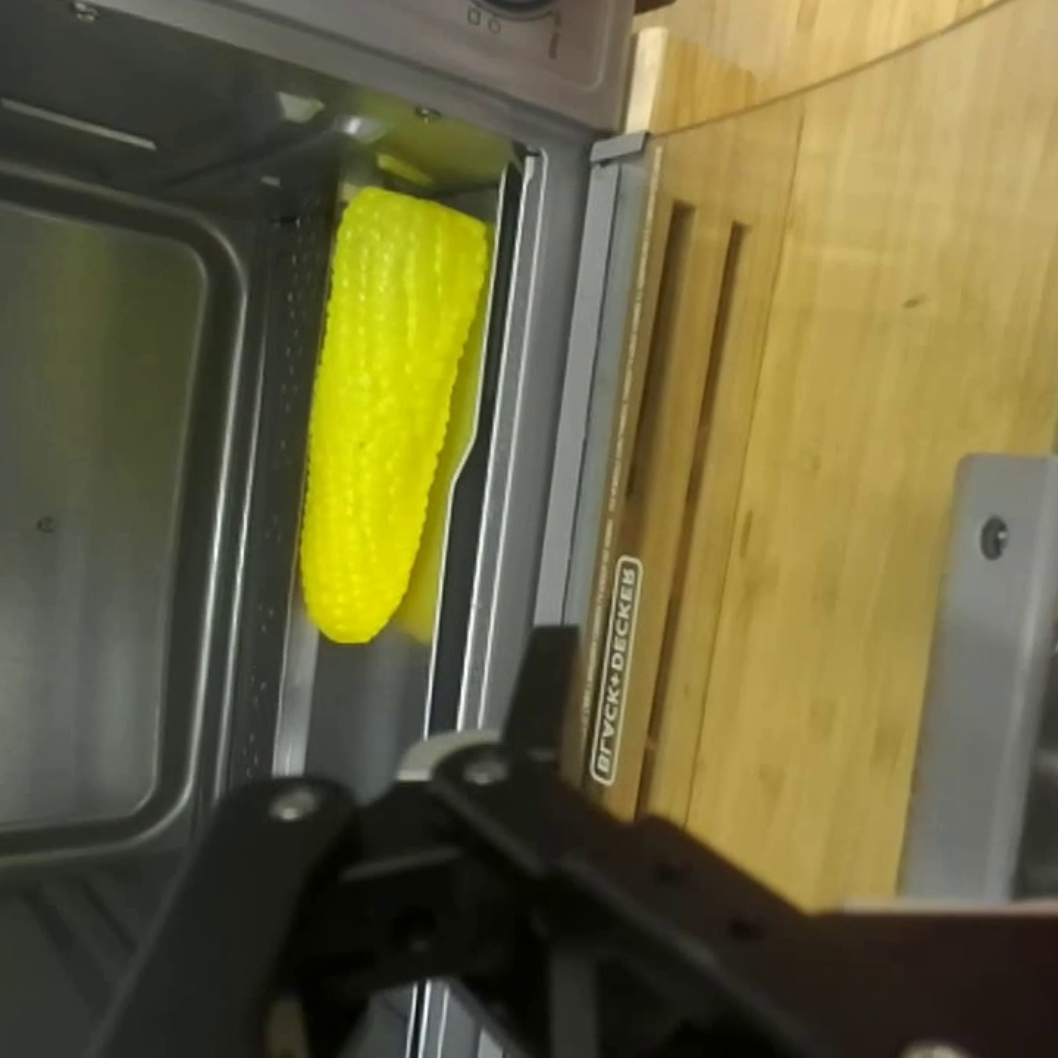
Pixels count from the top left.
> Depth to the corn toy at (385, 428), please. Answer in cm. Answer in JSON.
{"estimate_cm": 36.1}
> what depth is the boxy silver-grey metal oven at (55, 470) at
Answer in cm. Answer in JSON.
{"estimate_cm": 46.8}
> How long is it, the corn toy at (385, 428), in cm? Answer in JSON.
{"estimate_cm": 15.9}
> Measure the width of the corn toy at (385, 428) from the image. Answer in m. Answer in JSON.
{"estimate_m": 0.047}
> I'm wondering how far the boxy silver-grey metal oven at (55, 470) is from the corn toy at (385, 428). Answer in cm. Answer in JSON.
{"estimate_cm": 20.2}
